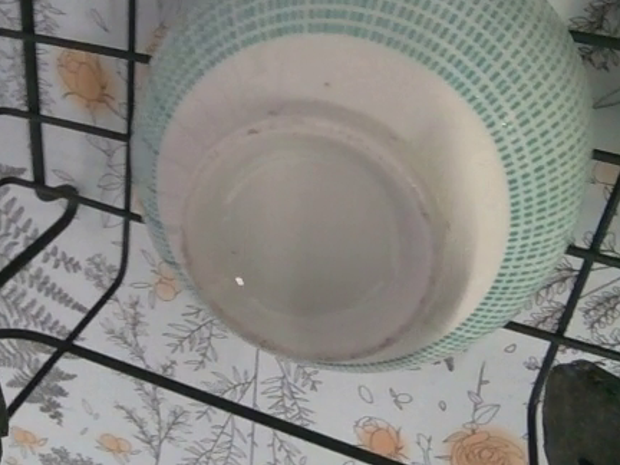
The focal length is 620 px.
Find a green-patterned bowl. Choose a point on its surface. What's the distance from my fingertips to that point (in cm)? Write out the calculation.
Where the fingertips would meet: at (269, 398), depth: about 9.5 cm
Green-patterned bowl: at (363, 145), depth: about 10.2 cm
Ahead = object depth - fingertip depth = 10.2 - 9.5 = 0.7 cm
Right of the fingertips: about 1.5 cm
Down from the fingertips: about -3.9 cm
Straight-line distance = sqrt(ahead^2 + right^2 + down^2) = sqrt(0.7^2 + 1.5^2 + (-3.9)^2) = 4.2 cm
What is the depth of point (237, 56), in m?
0.118
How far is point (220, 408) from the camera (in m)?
0.258
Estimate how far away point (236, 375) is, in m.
0.249
